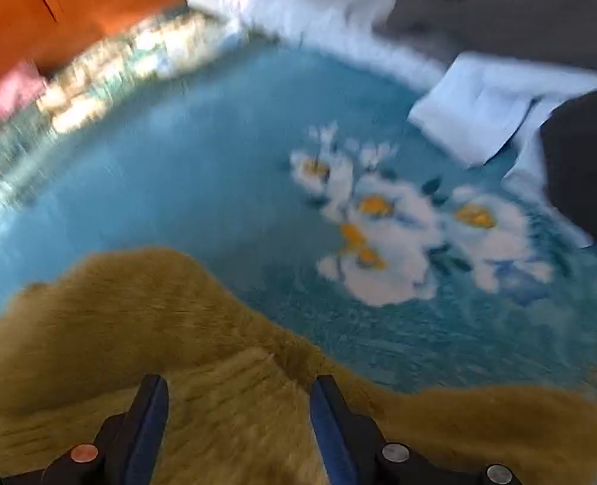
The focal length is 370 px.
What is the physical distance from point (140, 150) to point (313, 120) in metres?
0.18

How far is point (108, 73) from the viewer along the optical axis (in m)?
0.56

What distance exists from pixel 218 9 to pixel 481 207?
22.20 inches

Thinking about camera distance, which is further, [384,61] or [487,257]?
[384,61]

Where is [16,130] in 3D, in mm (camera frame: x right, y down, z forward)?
(-507, -234, 510)

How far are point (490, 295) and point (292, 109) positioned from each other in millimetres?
255

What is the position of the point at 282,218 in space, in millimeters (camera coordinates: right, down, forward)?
(-11, -17, 268)

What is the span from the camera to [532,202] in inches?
9.40

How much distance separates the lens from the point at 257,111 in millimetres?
364

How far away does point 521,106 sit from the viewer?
0.794 feet

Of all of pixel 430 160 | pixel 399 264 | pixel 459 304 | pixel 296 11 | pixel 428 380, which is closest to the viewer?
pixel 428 380

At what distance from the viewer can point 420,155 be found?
28.7 centimetres

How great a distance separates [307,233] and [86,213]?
218 millimetres

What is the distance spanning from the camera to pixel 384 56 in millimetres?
338

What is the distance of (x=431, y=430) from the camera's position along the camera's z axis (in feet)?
0.49

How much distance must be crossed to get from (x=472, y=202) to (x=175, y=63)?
477 mm

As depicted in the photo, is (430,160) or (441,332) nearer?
(441,332)

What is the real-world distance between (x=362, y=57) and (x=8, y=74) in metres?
0.80

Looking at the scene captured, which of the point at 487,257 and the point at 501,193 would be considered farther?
the point at 501,193

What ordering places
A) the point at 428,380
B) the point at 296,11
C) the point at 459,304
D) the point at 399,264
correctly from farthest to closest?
1. the point at 296,11
2. the point at 399,264
3. the point at 459,304
4. the point at 428,380

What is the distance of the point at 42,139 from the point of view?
456 mm

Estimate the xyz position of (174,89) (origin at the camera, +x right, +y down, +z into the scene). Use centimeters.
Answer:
(-15.6, -21.0, 44.0)

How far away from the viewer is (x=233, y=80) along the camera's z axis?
42.2cm
